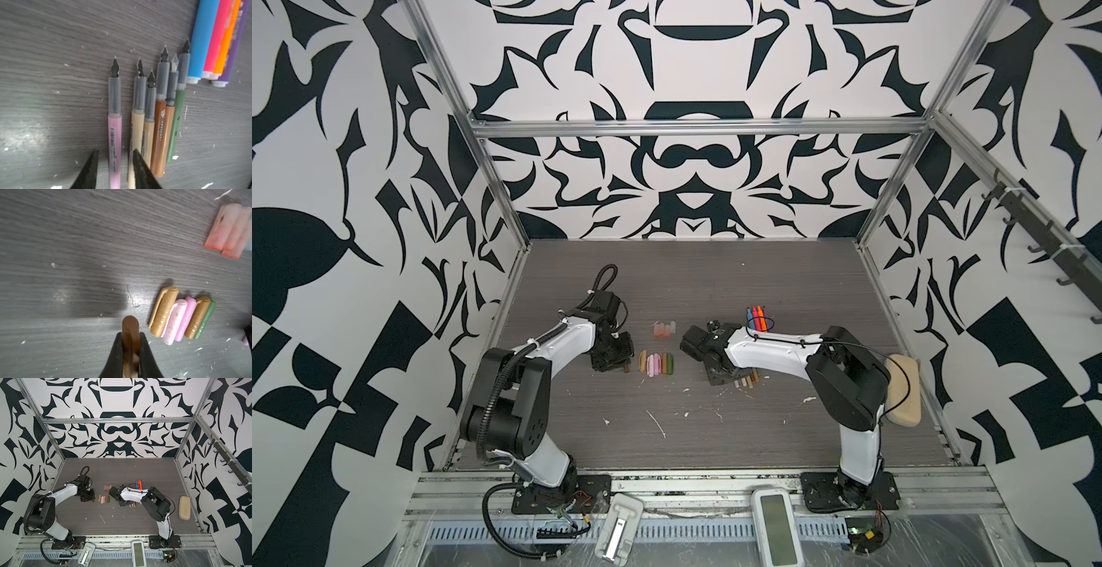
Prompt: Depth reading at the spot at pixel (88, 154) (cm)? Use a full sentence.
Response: The distance between the lens and the spot at pixel (88, 154) is 9 centimeters.

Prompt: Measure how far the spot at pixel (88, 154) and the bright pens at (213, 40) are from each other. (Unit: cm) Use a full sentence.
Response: The distance from the spot at pixel (88, 154) to the bright pens at (213, 40) is 16 centimeters.

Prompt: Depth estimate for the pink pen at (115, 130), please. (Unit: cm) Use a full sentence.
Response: The camera depth at the pink pen at (115, 130) is 9 centimeters.

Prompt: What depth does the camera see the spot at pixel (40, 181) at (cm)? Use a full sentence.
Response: Relative to the camera, the spot at pixel (40, 181) sits at a depth of 8 centimeters.

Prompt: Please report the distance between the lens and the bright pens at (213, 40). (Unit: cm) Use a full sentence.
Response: From the viewpoint of this photo, the bright pens at (213, 40) are 11 centimeters away.

